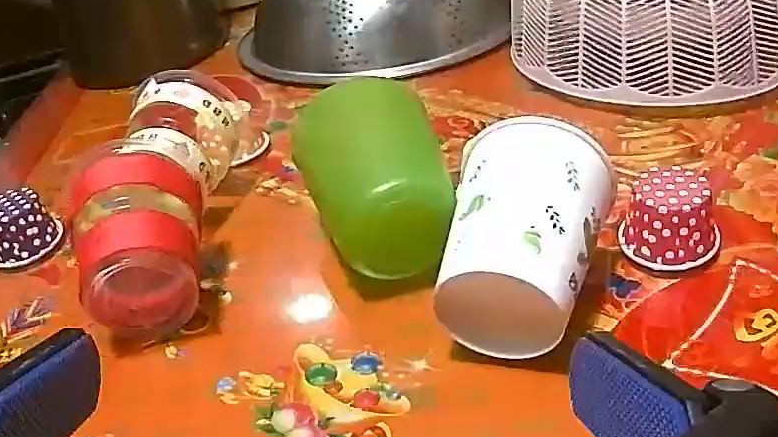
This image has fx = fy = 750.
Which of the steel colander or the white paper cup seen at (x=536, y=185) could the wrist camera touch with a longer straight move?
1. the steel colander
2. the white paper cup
1. the steel colander
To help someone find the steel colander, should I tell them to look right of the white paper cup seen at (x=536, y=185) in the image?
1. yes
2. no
2. no
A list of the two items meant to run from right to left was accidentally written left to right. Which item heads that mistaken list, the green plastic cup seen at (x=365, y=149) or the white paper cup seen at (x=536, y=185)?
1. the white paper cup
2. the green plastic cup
2. the green plastic cup
